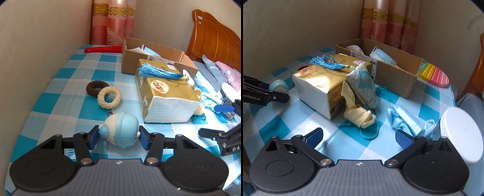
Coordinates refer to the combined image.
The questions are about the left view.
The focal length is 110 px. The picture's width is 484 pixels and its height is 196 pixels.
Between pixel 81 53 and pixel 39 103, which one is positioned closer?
pixel 39 103

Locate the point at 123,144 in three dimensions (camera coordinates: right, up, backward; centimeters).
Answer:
(0.5, -5.2, -12.9)

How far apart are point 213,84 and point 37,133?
3.293ft

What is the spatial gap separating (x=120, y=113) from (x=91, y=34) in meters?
0.62

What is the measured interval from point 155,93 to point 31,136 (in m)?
0.21

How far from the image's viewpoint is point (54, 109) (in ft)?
0.61

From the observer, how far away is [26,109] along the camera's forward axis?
158 mm

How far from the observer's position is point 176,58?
1.206 ft

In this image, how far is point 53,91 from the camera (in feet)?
0.72

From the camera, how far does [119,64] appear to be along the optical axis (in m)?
0.33

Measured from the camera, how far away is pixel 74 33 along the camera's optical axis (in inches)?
13.51

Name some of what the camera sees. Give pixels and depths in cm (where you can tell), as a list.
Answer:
- brown ring (96, 88)
- red handle (104, 49): 39.6 cm
- blue tassel (158, 73): 18.3 cm
- checked tablecloth (63, 96): 21.2 cm
- gold tissue pack (166, 96): 15.0 cm
- cream ring (109, 98)

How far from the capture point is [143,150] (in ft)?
0.49

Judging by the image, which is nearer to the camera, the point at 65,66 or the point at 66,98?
the point at 66,98

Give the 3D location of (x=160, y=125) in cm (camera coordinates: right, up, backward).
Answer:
(7.3, -4.1, -18.6)

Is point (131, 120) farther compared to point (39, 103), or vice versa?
point (39, 103)

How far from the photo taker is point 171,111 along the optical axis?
0.548ft

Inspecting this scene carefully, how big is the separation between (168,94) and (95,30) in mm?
573
